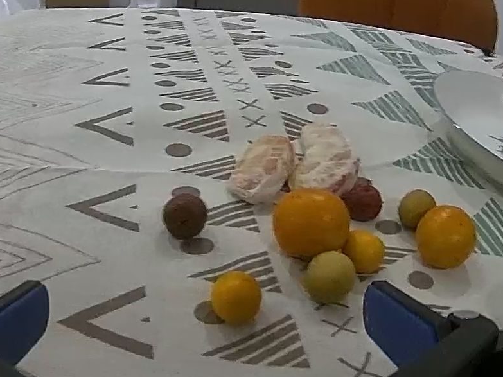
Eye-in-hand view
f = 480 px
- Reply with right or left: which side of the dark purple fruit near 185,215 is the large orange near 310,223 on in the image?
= right
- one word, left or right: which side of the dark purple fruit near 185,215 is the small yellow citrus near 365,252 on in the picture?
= right
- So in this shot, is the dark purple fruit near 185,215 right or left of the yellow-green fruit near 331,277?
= left
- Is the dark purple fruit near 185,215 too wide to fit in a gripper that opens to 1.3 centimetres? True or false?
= True
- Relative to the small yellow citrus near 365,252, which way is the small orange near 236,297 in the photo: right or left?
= left
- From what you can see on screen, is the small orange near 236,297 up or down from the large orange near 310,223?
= down
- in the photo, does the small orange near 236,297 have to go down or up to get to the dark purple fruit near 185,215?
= up
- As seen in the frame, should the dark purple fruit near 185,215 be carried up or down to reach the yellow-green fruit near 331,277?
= down
